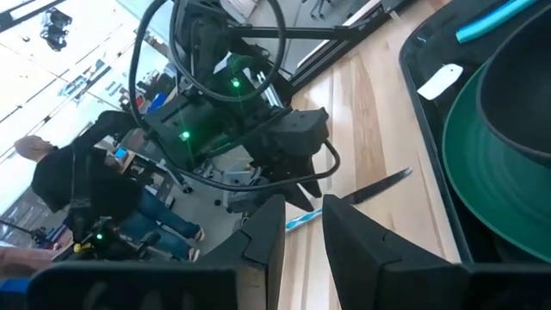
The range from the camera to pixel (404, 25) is 0.53 metres.
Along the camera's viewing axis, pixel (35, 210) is 3.30 metres out.
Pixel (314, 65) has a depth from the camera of 0.73 metres.
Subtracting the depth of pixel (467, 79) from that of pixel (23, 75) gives 3.08 metres.
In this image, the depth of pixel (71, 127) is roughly 3.68 metres.
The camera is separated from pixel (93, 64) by 3.77 metres.
